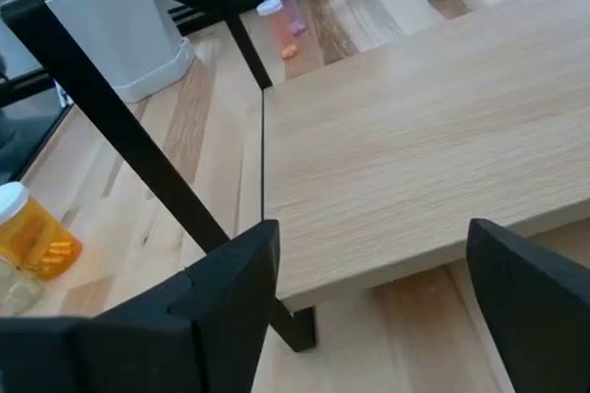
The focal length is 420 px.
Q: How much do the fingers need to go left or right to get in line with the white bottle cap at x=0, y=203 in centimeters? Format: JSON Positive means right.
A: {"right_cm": -24.5}
